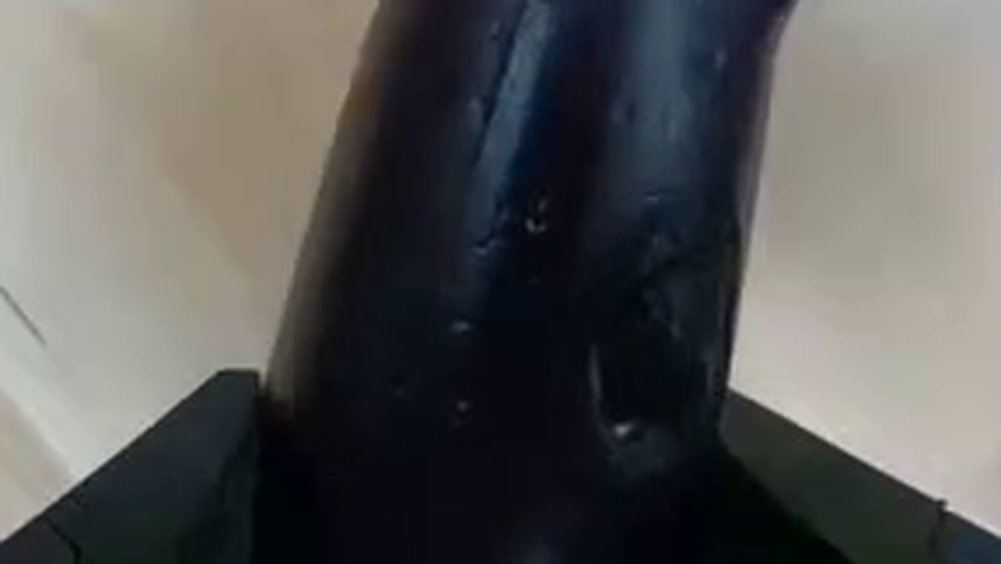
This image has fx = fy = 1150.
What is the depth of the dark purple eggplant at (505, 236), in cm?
8.7
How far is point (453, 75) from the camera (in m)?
0.083
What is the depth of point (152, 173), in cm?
15.7
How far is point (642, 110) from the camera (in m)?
0.080
